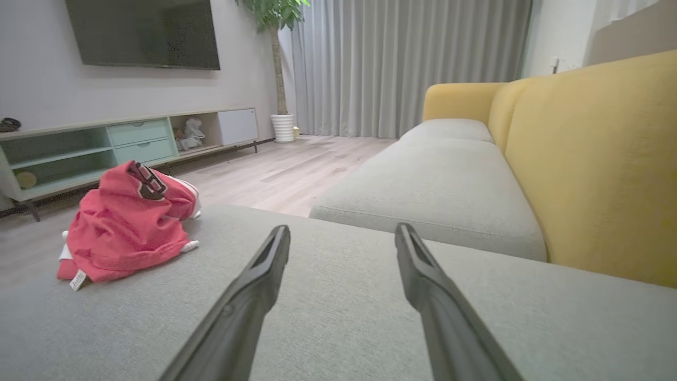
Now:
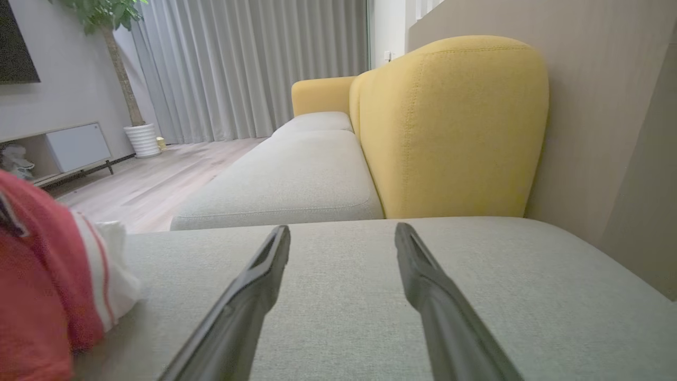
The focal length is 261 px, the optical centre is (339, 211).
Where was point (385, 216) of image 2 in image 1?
[549, 258]
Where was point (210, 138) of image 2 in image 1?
[336, 133]
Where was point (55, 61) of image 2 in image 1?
[232, 53]
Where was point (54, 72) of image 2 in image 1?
[231, 63]
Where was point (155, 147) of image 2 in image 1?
[291, 135]
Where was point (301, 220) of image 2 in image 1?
[444, 238]
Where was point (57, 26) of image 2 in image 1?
[238, 25]
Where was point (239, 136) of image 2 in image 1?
[361, 134]
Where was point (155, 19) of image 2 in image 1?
[312, 21]
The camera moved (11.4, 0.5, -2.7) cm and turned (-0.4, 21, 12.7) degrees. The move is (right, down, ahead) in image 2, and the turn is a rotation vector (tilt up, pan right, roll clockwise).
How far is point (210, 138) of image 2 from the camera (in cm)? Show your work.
Same point in image 1: (336, 133)
Lens distortion: small
Corrected for the turn = (336, 133) rotated by (0.4, -21, -12.7) degrees = (216, 138)
Disparity in x = 216 - 210 = 6 px, too small to triangulate
Depth: about 379.2 cm
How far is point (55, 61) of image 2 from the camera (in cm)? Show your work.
Same point in image 1: (232, 53)
Lens distortion: too large to triangulate
Depth: about 223.9 cm
